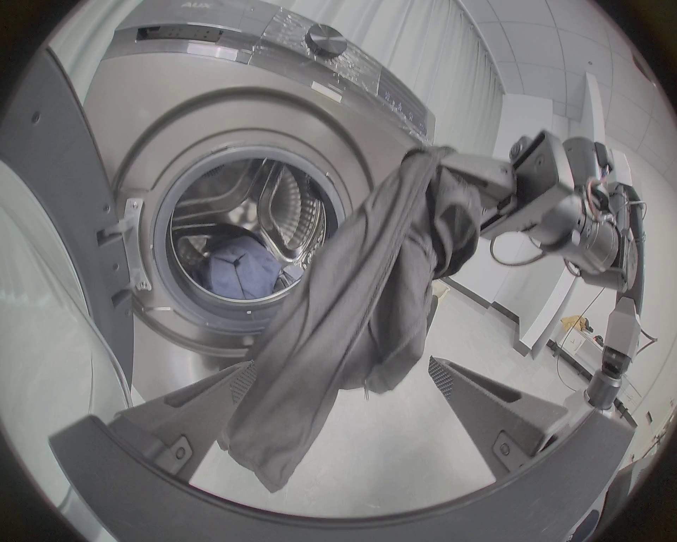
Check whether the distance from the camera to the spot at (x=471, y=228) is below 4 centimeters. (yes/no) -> No.
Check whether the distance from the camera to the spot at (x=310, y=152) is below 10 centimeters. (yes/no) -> No.
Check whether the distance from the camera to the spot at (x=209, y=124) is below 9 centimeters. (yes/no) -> No.
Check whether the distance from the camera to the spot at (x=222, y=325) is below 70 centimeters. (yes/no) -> Yes.
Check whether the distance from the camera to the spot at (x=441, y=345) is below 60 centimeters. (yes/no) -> No.
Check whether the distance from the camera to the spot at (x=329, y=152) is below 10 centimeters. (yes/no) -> No.
